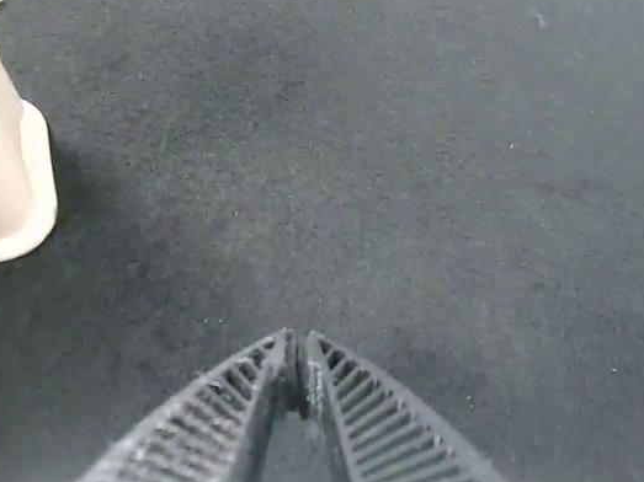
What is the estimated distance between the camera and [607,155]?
8.99 inches

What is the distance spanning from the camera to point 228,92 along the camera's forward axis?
0.231m

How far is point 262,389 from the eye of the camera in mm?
110

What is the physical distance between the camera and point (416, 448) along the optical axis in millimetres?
92

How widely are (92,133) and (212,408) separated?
152mm

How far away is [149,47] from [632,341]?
21.9 centimetres

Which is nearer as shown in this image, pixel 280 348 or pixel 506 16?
pixel 280 348

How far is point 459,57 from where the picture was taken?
249 mm

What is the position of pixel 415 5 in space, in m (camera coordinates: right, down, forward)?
(0.044, -0.110, 0.264)

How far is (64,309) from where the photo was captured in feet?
0.592

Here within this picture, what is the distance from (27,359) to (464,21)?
0.226 meters

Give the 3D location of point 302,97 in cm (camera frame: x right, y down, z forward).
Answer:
(-0.8, -5.9, 23.2)

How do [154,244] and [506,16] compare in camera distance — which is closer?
[154,244]

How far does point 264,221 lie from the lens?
0.664ft

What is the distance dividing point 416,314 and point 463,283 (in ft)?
0.070

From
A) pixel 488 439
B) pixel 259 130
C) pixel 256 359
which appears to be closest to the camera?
pixel 256 359

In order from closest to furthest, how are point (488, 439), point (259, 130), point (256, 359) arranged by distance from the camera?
point (256, 359)
point (488, 439)
point (259, 130)

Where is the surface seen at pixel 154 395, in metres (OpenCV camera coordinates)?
(-0.051, 0.047, 0.171)

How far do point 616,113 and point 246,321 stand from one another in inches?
7.11

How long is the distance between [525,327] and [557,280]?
0.023 metres

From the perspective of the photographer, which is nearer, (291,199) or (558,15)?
(291,199)

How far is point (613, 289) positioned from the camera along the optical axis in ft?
0.656

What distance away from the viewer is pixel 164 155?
21.4 cm
